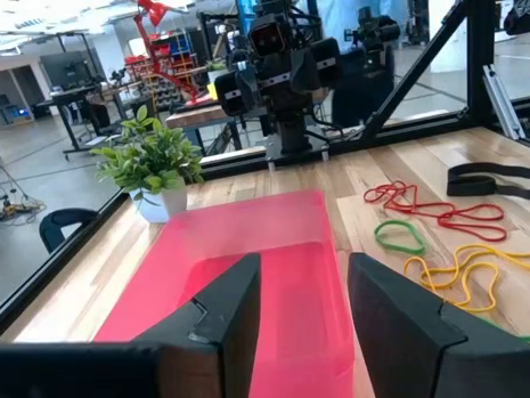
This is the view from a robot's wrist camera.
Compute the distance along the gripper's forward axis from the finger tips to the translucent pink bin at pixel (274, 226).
Roughly 329 mm ahead of the tips.

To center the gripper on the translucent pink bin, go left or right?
Pretty sure it's left.

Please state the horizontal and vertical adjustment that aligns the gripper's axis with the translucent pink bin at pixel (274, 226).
It's 17 mm left and 122 mm down.

